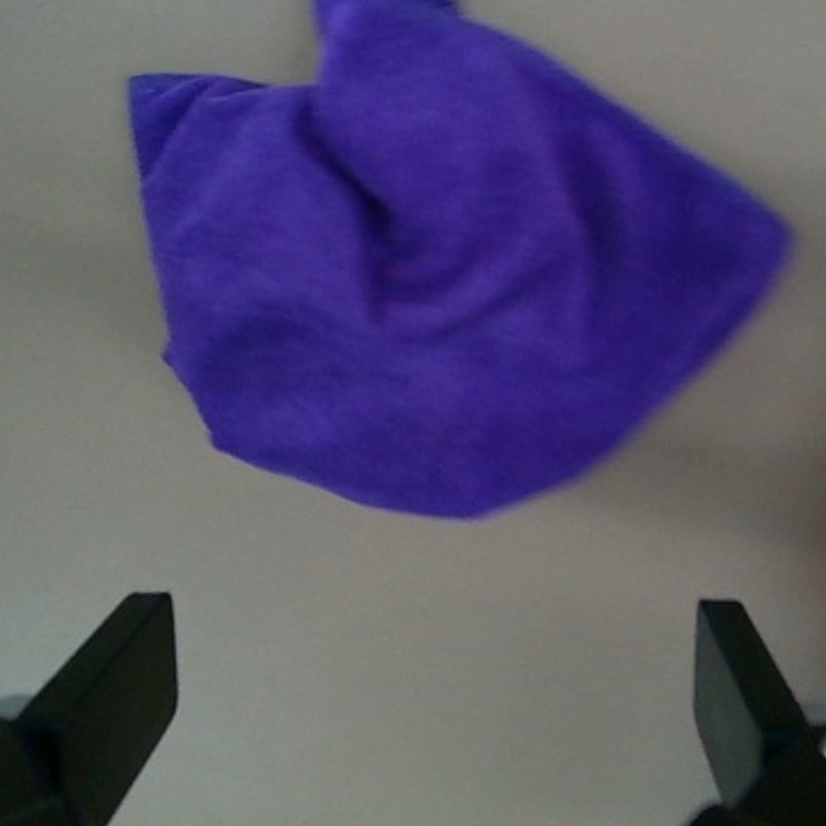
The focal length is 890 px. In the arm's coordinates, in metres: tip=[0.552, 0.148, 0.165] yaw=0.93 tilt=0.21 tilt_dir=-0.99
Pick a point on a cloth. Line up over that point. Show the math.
Cloth: at (429, 291)
Spot straight below the gripper: (496, 340)
Gap right in the image ≈ -0.021 m
Gap up in the image ≈ 0.020 m
Image right, in the arm's axes = (cos(yaw), sin(yaw)) = (cos(0.93), sin(0.93)) = (0.598, 0.802)
Image up, in the arm's axes = (-sin(yaw), cos(yaw)) = (-0.802, 0.598)
Move = gap right × image right + gap up × image up = -0.021 × (0.598, 0.802) + 0.020 × (-0.802, 0.598) = (-0.029, -0.005) m
Goal = tip + move = (0.552, 0.148) + (-0.029, -0.005) = (0.523, 0.143) m
Distance to move = √((-0.029)² + (-0.005)²) = 0.029 m
Lined up before moving (within 0.02 m)? 0.029 ≥ 0.02, so no
